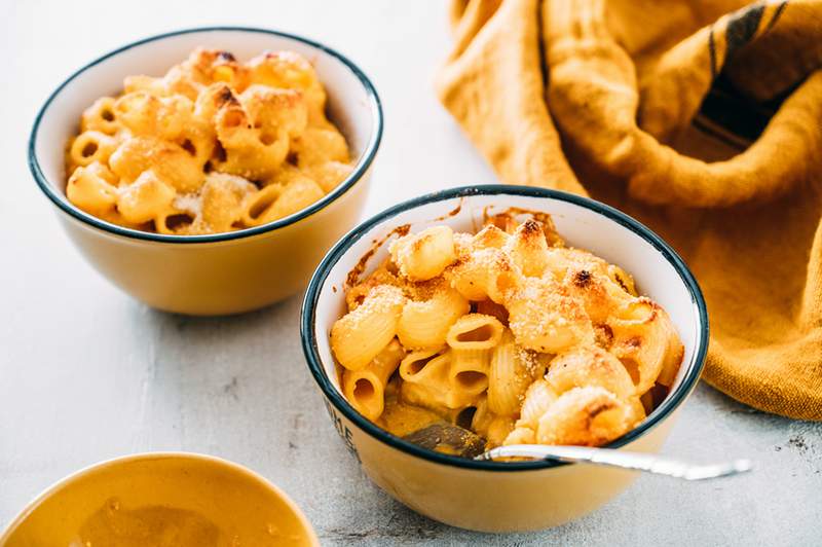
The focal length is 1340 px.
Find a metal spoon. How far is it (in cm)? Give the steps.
Pixel: (586, 456)
Edges: (404, 437), (749, 468)
Span in the image = sqrt((749 - 404)^2 + (468 - 437)^2) = 346 px
True span ≈ 10.1 cm
Depth = focal length * true span / span in the image = 1340 * 10.1 / 346 = 39.1 cm
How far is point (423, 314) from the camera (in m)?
0.444
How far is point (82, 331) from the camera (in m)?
0.537
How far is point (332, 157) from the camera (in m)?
0.539
